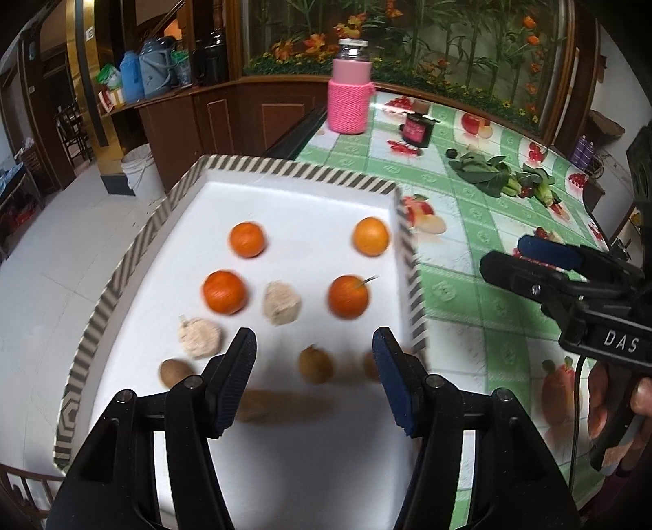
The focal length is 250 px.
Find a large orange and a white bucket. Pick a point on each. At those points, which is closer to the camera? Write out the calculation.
Large orange: pixel (370, 234), depth ≈ 20.7 cm
White bucket: pixel (139, 166), depth ≈ 127.3 cm
Comparison: 20.7 < 127.3
Closer: large orange
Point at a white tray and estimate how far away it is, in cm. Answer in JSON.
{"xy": [338, 470], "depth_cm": 11.6}
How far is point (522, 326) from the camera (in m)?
0.183
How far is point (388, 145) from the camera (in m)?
0.398
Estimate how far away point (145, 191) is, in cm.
142.1
